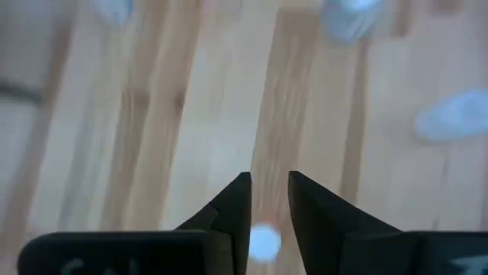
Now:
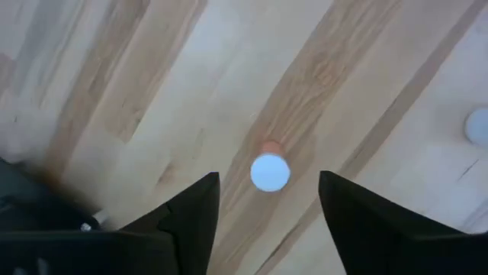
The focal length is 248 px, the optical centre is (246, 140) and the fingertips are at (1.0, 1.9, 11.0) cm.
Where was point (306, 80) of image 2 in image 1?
[270, 157]
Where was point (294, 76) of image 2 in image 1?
[261, 158]
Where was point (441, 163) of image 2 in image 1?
[419, 168]
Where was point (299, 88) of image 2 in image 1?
[268, 166]
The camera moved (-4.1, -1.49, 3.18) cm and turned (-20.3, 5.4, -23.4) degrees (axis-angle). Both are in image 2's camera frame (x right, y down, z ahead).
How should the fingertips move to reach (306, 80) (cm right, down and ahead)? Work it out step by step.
In image 1: (270, 157)
Lens distortion: small
With the camera's turn undone = (270, 157) rotated by (20.3, -5.4, 23.4) degrees = (257, 73)
Disparity in x = 257 − 306 = -49 px
Pixels from centre = 257 − 246 = 11 px
Depth = (focal length × move right − pixels from centre × move ahead) ÷ disparity = (248 × (-4.1) − 11 × 3.18) ÷ (-49) = (-1016.8 − 34.98) ÷ (-49) = -1051.78 ÷ (-49) = 21.5 cm
Right of the camera = (x − centre x) × depth ÷ focal length = (306 − 246) × 21.5 ÷ 248 = 5.2 cm
Down from the camera = (y − centre y) × depth ÷ focal length = (80 − 140) × 21.5 ÷ 248 = -5.2 cm
Offset = (right, down, depth) − fingertips = (5.2, -5.2, 21.5) − (1.0, 1.9, 11.0) = (4.2, -7.1, 10.5) cm
Would closing now pinch that exact spot? no
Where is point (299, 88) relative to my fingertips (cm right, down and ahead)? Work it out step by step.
In image 1: (268, 166)
Lens distortion: small
With the camera's turn undone = (268, 166) rotated by (20.3, -5.4, 23.4) degrees = (251, 81)
Disparity in x = 251 − 299 = -48 px
Pixels from centre = 251 − 246 = 5 px
Depth = (focal length × move right − pixels from centre × move ahead) ÷ disparity = (248 × (-4.1) − 5 × 3.18) ÷ (-48) = (-1016.8 − 15.9) ÷ (-48) = -1032.7 ÷ (-48) = 21.5 cm
Right of the camera = (x − centre x) × depth ÷ focal length = (299 − 246) × 21.5 ÷ 248 = 4.6 cm
Down from the camera = (y − centre y) × depth ÷ focal length = (88 − 140) × 21.5 ÷ 248 = -4.5 cm
Offset = (right, down, depth) − fingertips = (4.6, -4.5, 21.5) − (1.0, 1.9, 11.0) = (3.6, -6.4, 10.5) cm
Would closing now pinch that exact spot? no
